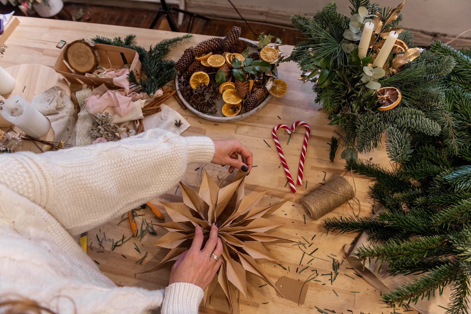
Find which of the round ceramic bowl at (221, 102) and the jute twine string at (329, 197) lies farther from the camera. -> The round ceramic bowl is the more distant one.
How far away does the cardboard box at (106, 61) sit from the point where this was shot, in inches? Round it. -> 44 inches from the camera.
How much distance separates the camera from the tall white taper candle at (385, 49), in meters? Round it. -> The camera is 0.77 meters from the tall white taper candle at (385, 49).
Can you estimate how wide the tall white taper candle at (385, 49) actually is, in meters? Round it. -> Something like 0.02 meters.
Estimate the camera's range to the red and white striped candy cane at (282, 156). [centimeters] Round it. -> I'd say 95 centimeters.
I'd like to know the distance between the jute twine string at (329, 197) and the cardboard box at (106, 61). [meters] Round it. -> Roughly 0.86 meters.
